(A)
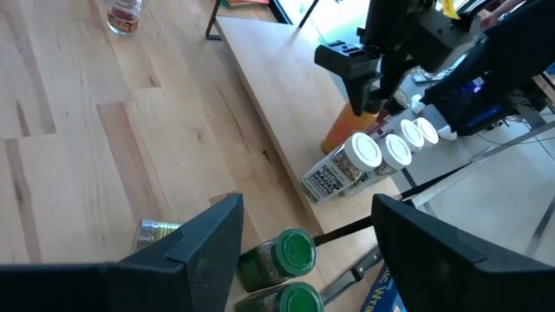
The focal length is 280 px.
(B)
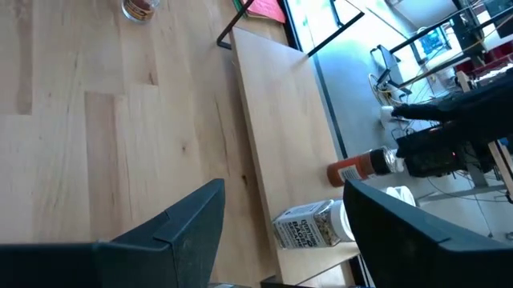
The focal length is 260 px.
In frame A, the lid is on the right.
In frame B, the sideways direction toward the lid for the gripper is right.
